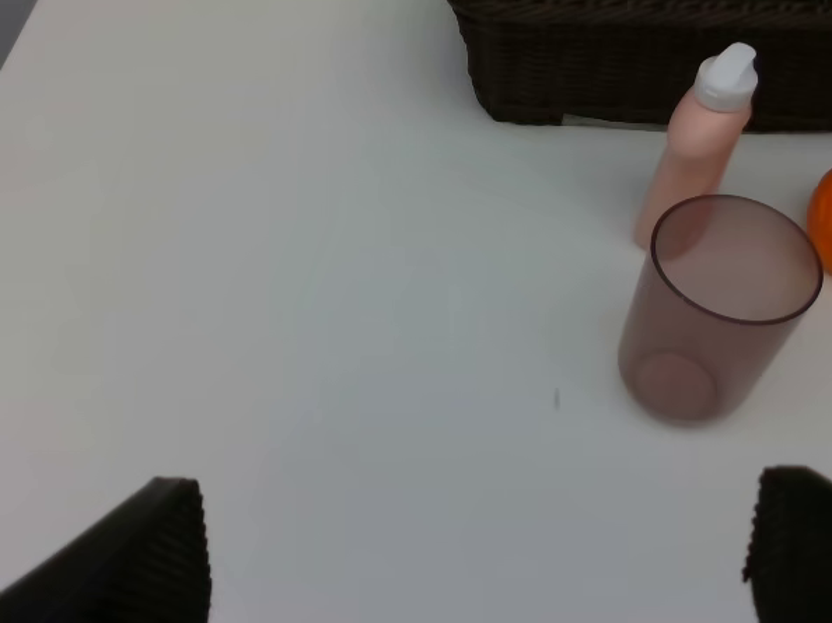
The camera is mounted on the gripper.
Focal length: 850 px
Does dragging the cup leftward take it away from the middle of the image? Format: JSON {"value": "no"}
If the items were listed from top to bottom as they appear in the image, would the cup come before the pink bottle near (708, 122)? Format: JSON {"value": "no"}
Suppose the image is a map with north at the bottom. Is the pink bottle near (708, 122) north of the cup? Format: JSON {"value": "no"}
